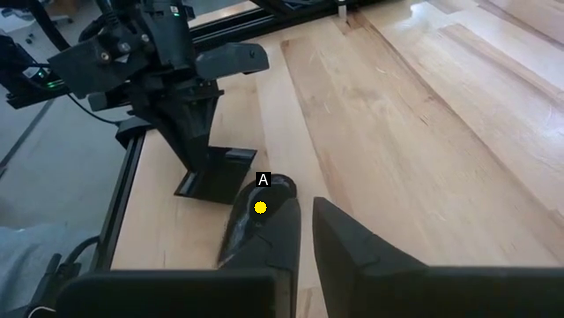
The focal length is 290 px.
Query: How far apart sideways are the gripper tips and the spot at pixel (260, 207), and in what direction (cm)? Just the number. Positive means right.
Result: -3
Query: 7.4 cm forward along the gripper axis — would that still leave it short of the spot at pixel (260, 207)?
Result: Yes
